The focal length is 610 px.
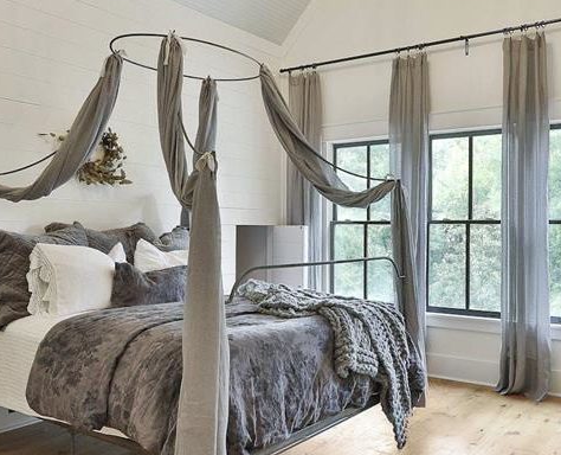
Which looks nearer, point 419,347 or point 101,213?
point 419,347

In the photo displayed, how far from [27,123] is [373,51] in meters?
2.97

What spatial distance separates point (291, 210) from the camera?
6.01m

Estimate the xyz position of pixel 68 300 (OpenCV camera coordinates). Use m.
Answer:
(-1.18, 0.41, 3.56)

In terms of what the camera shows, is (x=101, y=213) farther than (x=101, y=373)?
Yes

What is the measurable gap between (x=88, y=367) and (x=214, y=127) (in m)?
1.57

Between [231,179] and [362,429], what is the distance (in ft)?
8.94

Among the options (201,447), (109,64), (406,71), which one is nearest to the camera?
(201,447)

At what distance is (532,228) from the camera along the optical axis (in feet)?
14.5

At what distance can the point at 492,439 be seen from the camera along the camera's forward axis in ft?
11.7

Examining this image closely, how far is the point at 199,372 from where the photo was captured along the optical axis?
232 cm

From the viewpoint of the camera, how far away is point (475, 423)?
3.86 m

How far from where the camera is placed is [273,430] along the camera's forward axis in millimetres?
2659

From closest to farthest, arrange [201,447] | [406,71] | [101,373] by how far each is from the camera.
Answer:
[201,447], [101,373], [406,71]

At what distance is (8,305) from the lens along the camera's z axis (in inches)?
141

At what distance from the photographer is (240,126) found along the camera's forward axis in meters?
5.78

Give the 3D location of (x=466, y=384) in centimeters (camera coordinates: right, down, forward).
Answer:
(153, 129, 486)

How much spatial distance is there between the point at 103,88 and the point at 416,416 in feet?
9.26

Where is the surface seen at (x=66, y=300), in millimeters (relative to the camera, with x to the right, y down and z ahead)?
(-1187, 411, 3557)

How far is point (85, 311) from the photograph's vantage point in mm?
3575

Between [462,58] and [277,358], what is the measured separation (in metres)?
3.36

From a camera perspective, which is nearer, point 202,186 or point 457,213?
point 202,186

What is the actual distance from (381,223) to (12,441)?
335cm
